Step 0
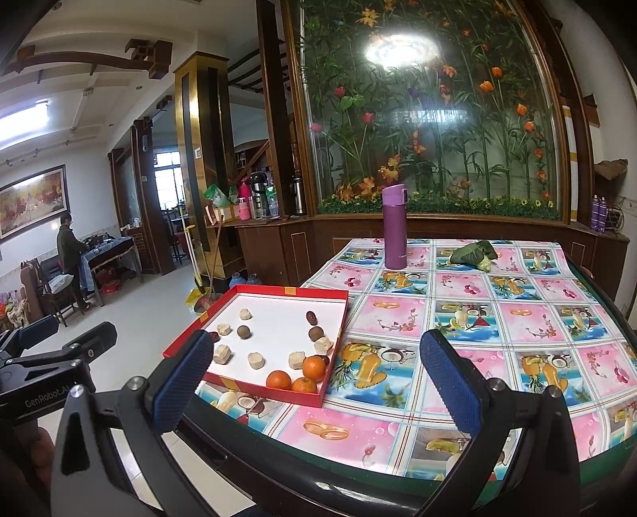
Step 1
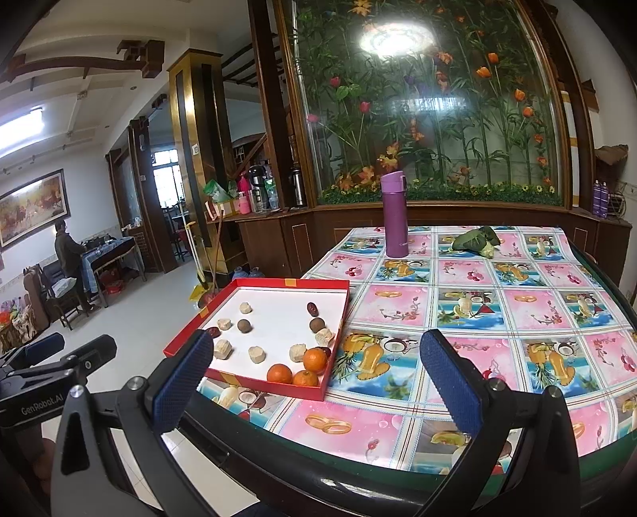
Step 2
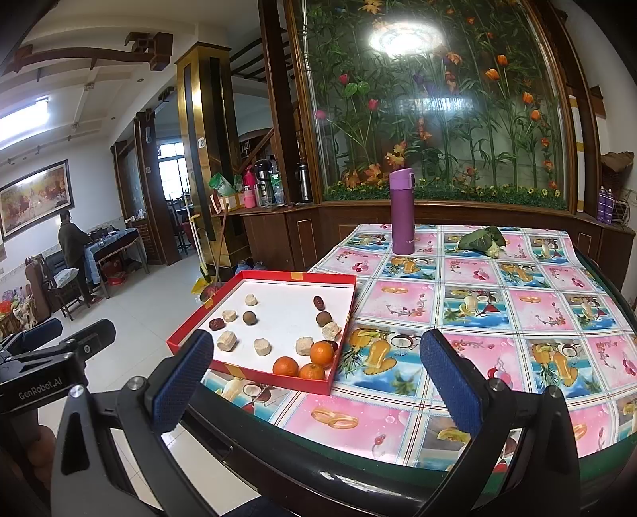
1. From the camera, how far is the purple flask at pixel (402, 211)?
585 millimeters.
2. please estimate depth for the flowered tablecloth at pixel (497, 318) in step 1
About 322 millimeters from the camera.
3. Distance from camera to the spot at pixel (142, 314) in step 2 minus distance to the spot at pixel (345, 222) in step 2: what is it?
The spot at pixel (142, 314) in step 2 is farther by 375 millimeters.
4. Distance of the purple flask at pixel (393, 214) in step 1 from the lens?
The camera is 593 millimeters from the purple flask at pixel (393, 214) in step 1.
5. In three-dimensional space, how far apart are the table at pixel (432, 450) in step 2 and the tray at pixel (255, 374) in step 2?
They're about 223 millimeters apart.
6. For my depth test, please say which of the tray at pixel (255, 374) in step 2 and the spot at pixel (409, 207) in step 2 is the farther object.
It would be the spot at pixel (409, 207) in step 2.
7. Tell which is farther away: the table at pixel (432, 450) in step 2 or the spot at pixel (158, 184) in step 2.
the spot at pixel (158, 184) in step 2
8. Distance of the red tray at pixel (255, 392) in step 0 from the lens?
Maybe 280 millimeters.
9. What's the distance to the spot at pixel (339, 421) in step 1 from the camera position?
The spot at pixel (339, 421) in step 1 sits about 232 millimeters away.
